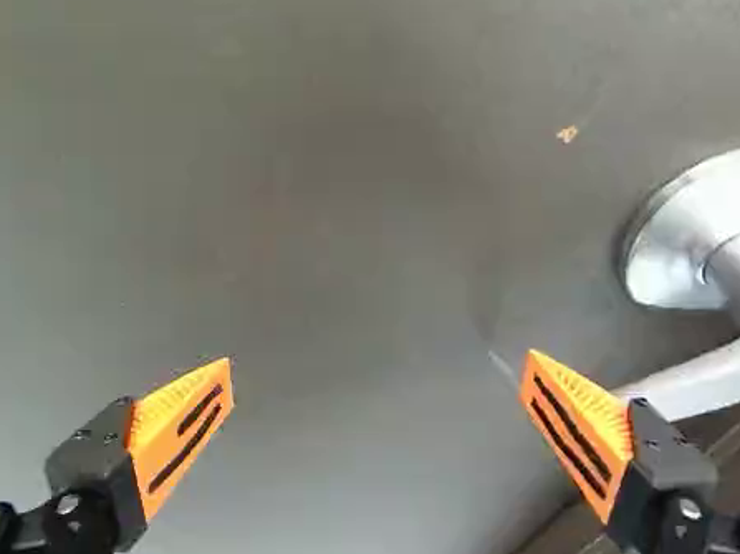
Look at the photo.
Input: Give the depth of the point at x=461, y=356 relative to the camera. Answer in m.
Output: Estimated at 0.233m.
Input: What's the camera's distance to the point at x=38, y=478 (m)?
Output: The point at x=38, y=478 sits about 0.298m away.
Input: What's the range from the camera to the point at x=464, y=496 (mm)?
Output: Estimated at 324mm.
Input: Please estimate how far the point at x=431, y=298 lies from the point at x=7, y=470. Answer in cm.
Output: Approximately 34.5cm.
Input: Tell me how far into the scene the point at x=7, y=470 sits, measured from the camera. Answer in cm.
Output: Approximately 29.1cm.
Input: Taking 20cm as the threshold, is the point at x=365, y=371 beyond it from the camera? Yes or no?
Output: Yes
